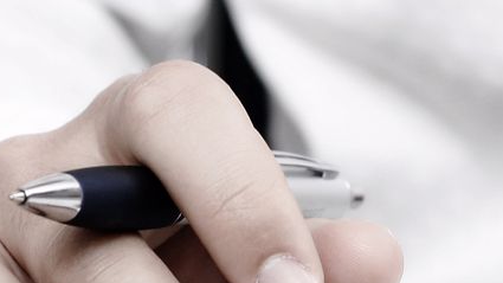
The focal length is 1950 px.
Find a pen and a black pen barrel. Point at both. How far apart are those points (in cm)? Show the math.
Pen: pixel (154, 200), depth: about 44.4 cm
Black pen barrel: pixel (123, 199), depth: about 43.7 cm
Gap in the image plane: about 0.7 cm
Depth gap = 44.4 - 43.7 = 0.7 cm
Total distance = sqrt(gap in the image plane^2 + depth gap^2) = sqrt(0.7^2 + 0.7^2) = 1.0 cm
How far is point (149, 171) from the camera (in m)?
0.446
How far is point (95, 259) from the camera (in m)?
0.447
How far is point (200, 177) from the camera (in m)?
0.432
